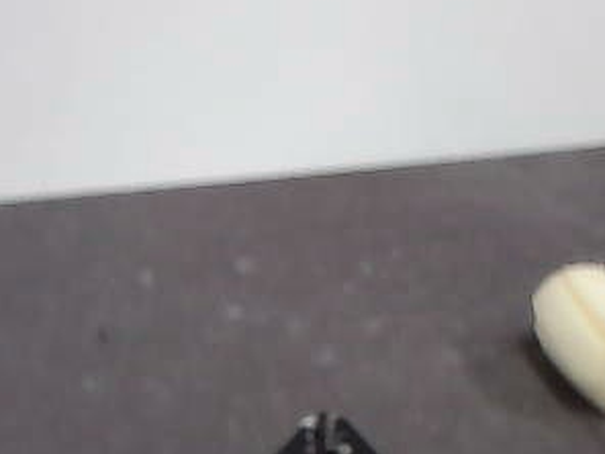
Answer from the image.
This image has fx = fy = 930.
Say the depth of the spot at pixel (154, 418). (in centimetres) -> 44.2
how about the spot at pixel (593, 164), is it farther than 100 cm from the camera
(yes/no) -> No.
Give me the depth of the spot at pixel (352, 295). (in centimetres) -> 56.9
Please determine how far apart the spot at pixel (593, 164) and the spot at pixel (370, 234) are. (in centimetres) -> 24.8
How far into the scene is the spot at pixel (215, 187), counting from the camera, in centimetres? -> 77.5
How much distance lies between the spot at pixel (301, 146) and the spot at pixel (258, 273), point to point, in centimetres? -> 20.2
